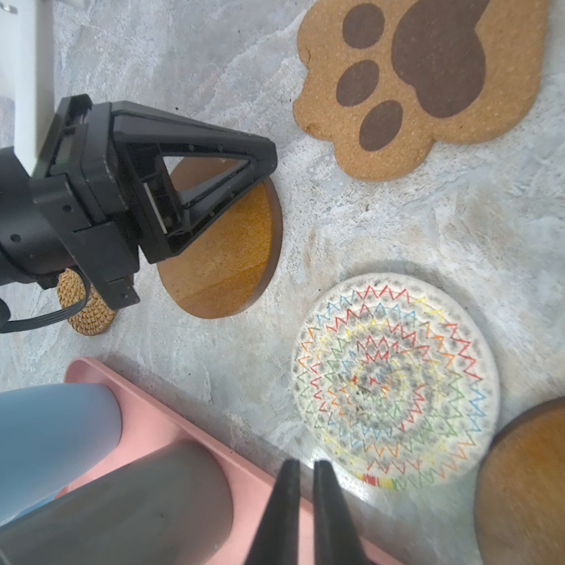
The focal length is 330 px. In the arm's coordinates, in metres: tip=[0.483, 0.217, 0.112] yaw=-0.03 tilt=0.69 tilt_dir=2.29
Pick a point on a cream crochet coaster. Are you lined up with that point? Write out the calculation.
Cream crochet coaster: at (396, 383)
Going straight down, the gripper lands at: (385, 396)
Gap right in the picture ≈ 0.005 m
Gap up in the picture ≈ 0.007 m
Picture right, in the arm's axes = (cos(yaw), sin(yaw)) = (cos(-0.03), sin(-0.03)) = (1.000, -0.030)
Picture up, in the arm's axes = (-sin(yaw), cos(yaw)) = (0.030, 1.000)
Move = gap right × picture right + gap up × picture up = 0.005 × (1.000, -0.030) + 0.007 × (0.030, 1.000) = (0.005, 0.007) m
Goal = tip + move = (0.483, 0.217) + (0.005, 0.007) = (0.488, 0.224) m
Length of the move = √(0.005² + 0.007²) = 0.009 m
Lined up (within 0.02 m)? 0.009 < 0.02, so yes
